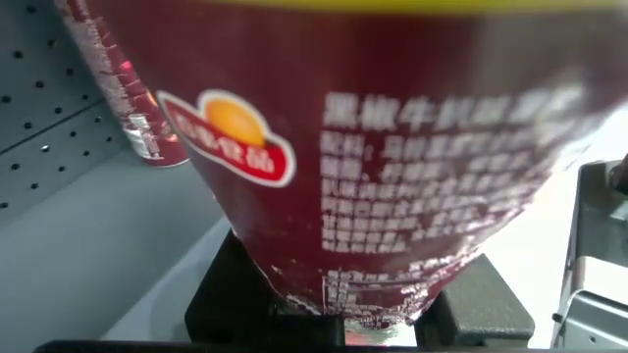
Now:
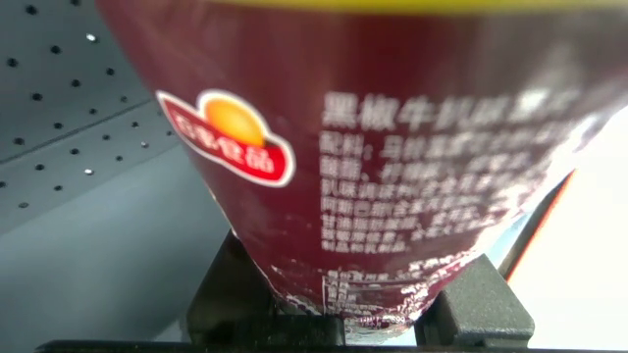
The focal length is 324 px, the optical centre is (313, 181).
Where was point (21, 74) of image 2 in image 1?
out of view
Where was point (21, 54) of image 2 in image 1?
out of view
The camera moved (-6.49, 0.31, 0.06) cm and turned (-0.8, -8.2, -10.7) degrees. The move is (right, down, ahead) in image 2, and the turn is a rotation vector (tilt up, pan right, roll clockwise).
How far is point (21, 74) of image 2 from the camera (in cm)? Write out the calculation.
Match in image 1: out of view, so can't triangulate
Depth ~ 20.4 cm
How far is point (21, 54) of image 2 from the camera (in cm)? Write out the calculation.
Match in image 1: out of view, so can't triangulate
Depth ~ 19.9 cm
